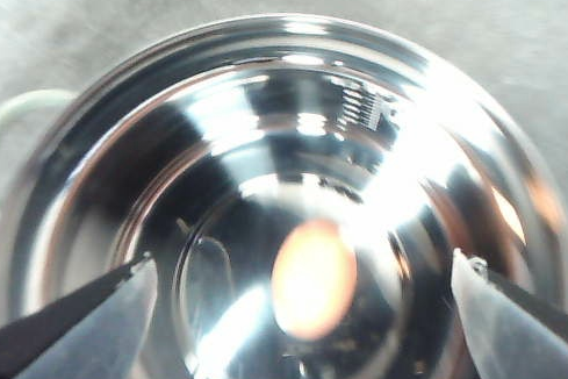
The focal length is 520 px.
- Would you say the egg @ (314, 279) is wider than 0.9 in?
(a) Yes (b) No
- a
